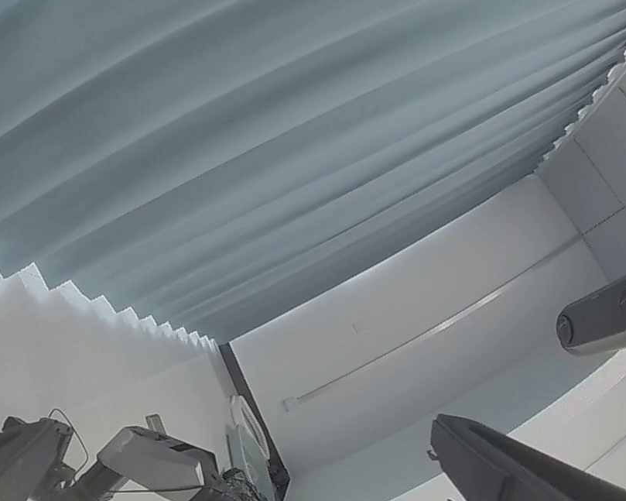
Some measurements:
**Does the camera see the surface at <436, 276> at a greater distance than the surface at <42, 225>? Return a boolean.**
true

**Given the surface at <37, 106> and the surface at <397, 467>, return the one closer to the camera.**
the surface at <37, 106>

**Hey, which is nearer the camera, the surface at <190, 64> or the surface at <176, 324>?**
the surface at <190, 64>

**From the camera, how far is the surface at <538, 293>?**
286 centimetres

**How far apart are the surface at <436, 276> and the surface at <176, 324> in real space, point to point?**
186 centimetres

